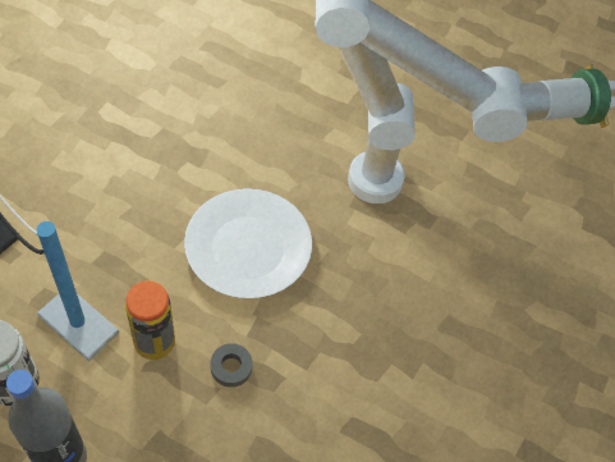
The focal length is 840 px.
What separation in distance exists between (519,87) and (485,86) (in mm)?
60

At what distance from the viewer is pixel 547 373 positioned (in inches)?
54.49

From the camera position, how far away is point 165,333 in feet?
4.186

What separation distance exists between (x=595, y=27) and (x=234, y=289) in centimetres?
100.0

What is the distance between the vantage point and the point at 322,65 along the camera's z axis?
5.589 ft

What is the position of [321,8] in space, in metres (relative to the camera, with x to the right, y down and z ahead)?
(0.019, -0.309, 1.164)

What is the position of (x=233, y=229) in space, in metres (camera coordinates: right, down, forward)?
(-0.131, -0.002, 1.476)

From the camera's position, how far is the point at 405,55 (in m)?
1.200

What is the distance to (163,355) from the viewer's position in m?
1.330

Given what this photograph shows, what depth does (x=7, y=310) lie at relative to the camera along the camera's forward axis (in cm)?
136.4

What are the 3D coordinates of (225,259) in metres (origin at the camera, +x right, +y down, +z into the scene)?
(-0.141, 0.048, 1.443)

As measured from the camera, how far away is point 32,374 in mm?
1257

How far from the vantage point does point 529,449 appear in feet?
4.311

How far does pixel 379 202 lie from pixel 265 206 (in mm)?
207

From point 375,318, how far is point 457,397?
18.2 centimetres

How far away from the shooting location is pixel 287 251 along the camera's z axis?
145.9cm
